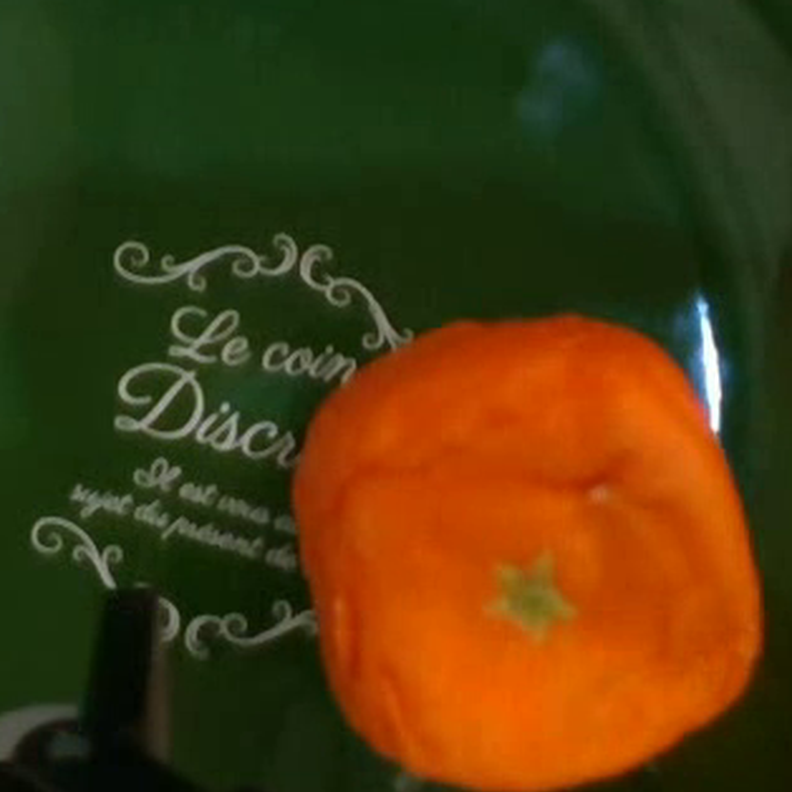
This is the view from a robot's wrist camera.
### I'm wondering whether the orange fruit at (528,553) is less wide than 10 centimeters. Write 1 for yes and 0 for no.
1

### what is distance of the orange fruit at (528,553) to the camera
The orange fruit at (528,553) has a depth from the camera of 18.6 centimeters.

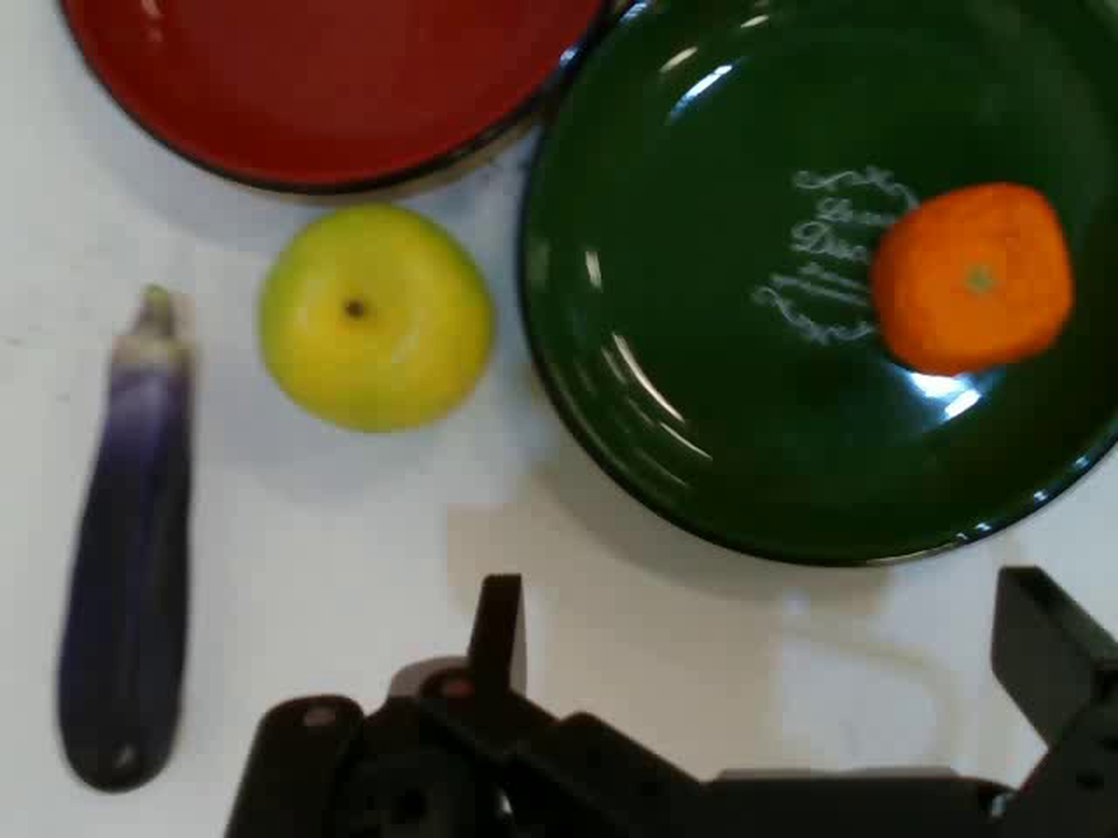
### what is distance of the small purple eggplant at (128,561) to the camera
The small purple eggplant at (128,561) has a depth from the camera of 43.6 centimeters.

